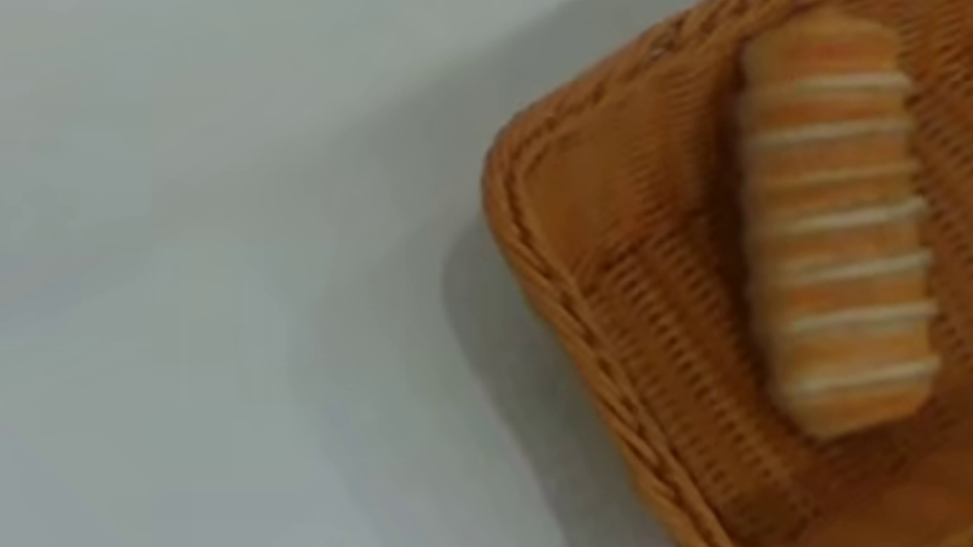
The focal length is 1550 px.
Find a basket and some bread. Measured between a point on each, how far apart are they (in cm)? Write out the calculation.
Basket: at (629, 287), depth ~ 56.8 cm
Bread: at (834, 224), depth ~ 53.0 cm
Offset in the image plane ~ 6.9 cm
Depth offset = 56.8 - 53.0 = 3.8 cm
Total distance = sqrt(offset in the image plane**2 + depth offset**2) = sqrt(6.9**2 + 3.8**2) = 7.9 cm
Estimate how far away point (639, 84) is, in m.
0.521
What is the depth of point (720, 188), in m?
0.584
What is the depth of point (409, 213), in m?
0.567
